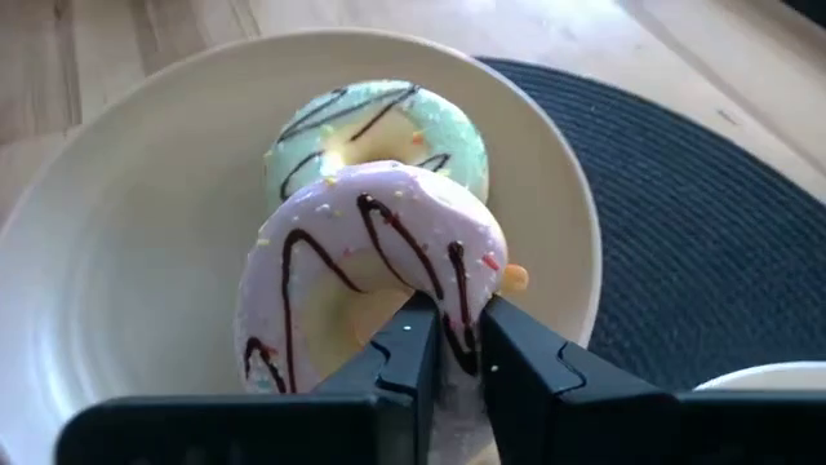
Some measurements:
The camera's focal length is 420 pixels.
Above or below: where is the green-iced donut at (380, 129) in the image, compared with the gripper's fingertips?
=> above
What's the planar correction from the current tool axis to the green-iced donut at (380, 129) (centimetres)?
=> 2.5 cm to the left, 3.7 cm up
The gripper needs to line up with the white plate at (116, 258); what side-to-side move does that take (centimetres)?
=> 12.1 cm to the left
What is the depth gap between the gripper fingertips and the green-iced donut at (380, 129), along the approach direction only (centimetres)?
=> 6.5 cm
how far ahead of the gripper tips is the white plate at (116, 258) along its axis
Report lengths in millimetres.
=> 43 mm
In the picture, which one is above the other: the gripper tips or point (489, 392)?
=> the gripper tips
